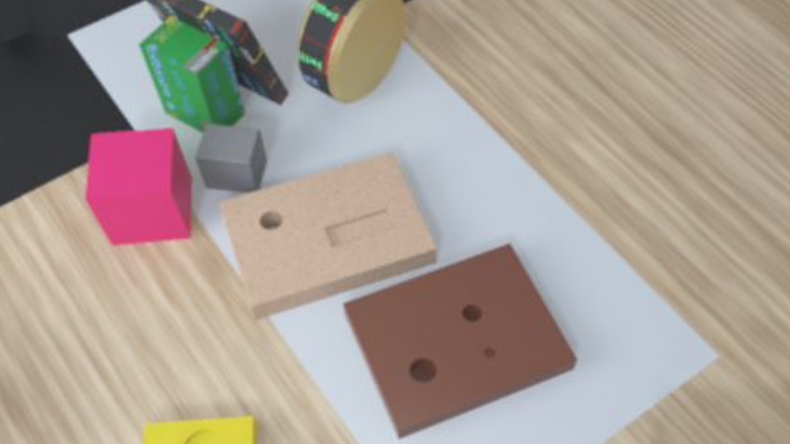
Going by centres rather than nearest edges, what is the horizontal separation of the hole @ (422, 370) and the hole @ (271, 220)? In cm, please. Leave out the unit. 14
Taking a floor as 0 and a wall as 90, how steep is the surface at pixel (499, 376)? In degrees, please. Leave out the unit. 0
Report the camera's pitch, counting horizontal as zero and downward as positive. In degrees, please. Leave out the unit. 55
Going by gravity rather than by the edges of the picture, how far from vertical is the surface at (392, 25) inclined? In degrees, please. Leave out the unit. 0
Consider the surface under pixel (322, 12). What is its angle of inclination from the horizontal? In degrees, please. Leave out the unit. 31
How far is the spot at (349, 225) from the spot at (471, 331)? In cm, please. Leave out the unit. 11
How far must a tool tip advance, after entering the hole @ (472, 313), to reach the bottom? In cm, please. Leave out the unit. 1
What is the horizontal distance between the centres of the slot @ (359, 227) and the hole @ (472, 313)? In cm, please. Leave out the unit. 9
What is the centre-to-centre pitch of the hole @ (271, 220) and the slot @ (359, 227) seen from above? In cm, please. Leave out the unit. 6
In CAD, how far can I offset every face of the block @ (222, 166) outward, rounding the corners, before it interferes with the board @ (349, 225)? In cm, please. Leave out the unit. 1
